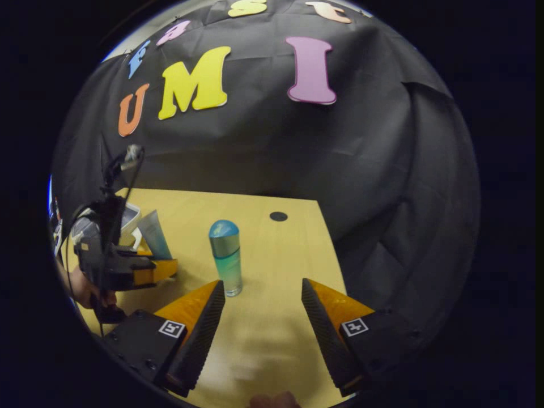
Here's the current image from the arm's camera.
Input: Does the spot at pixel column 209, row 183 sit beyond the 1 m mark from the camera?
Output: Nope.
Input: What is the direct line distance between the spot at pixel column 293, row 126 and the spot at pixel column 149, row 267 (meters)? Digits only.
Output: 0.624
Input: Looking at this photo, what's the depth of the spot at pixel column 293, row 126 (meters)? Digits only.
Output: 0.607
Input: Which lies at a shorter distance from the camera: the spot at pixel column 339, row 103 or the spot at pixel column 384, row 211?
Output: spot at pixel column 339, row 103
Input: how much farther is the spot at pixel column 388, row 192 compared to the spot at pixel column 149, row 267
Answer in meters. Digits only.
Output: 0.513
